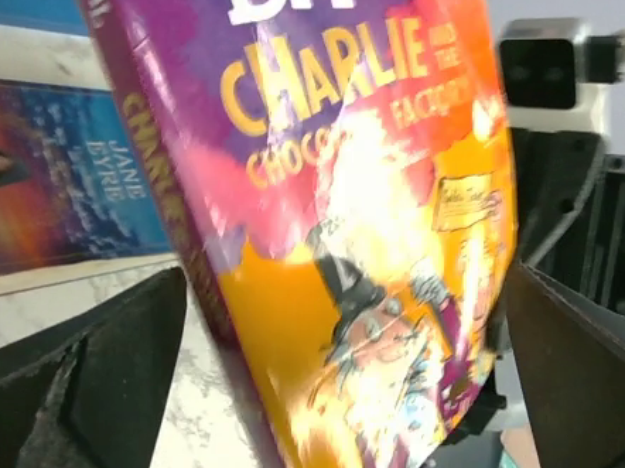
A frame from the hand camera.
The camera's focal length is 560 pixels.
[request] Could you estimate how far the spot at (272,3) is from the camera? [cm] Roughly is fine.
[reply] About 12 centimeters
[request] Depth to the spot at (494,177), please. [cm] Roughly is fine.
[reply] About 19 centimeters
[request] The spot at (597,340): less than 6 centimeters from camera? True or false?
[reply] False
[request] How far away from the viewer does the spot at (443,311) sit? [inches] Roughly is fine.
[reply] About 7 inches
